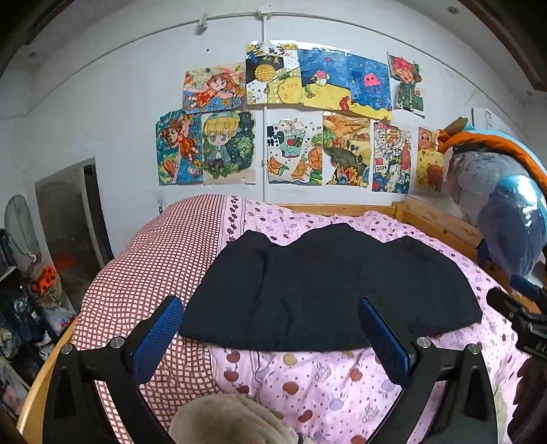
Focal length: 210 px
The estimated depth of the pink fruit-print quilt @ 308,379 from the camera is 209 millimetres.
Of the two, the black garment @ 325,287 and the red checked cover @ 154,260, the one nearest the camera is the black garment.
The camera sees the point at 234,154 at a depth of 916 millimetres.
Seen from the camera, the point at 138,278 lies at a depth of 320 millimetres.
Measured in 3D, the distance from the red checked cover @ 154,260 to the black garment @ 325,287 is 320 millimetres.
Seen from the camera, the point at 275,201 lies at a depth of 1008 millimetres.
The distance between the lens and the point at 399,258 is 333 millimetres.
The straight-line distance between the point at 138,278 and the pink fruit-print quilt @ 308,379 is 318 millimetres.
